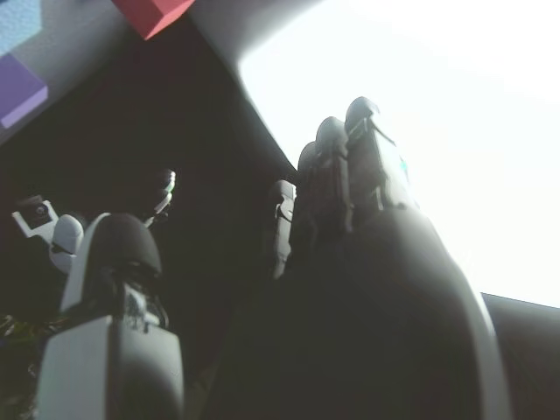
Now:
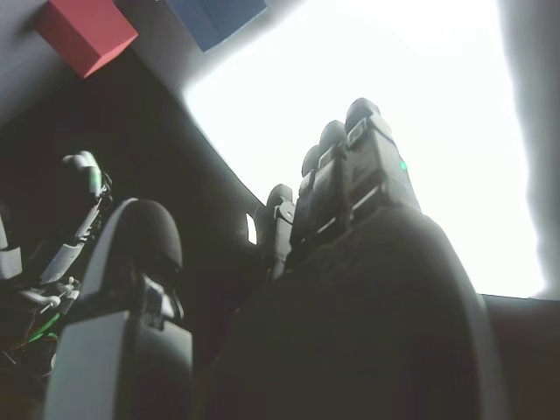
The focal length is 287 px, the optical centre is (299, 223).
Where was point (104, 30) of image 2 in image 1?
out of view
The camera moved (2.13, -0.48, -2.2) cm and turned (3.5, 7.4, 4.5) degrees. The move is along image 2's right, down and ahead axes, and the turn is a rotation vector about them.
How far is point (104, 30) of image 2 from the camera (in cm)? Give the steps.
Same point in image 1: out of view, so can't triangulate
Depth ≈ 32.4 cm
